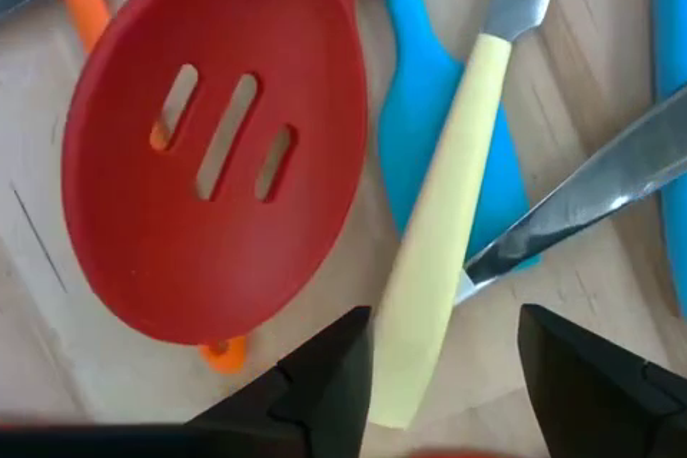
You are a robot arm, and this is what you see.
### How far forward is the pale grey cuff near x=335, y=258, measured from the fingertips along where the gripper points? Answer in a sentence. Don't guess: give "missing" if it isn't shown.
missing

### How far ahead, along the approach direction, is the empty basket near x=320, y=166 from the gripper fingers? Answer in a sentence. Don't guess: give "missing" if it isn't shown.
missing

